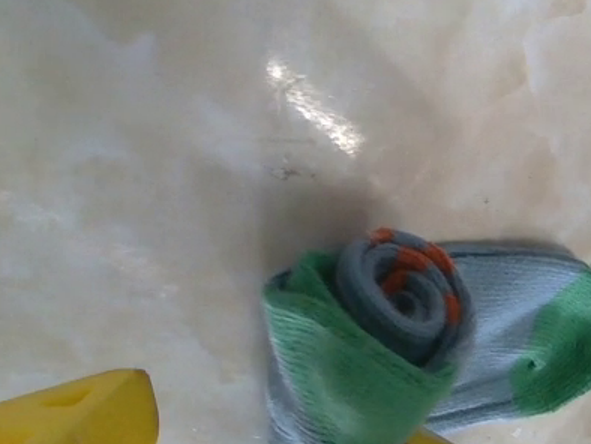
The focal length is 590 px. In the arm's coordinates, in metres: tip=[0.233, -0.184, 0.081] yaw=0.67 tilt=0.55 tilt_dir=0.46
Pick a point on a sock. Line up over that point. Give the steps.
Sock: pixel (375, 326)
Where the gripper would land: (244, 198)
Gap right in the image ≈ 0.015 m
Gap up in the image ≈ -0.017 m
Image right, in the arm's axes = (cos(yaw), sin(yaw)) = (cos(0.67), sin(0.67)) = (0.784, 0.621)
Image up, in the arm's axes = (-sin(yaw), cos(yaw)) = (-0.621, 0.784)
Move = gap right × image right + gap up × image up = 0.015 × (0.784, 0.621) + (-0.017) × (-0.621, 0.784) = (0.022, -0.004) m
New position = tip + move = (0.233, -0.184) + (0.022, -0.004) = (0.255, -0.188) m
Length of the move = √(0.022² + (-0.004)²) = 0.022 m
Lined up before the move (within 0.02 m)? 0.022 ≥ 0.02, so no
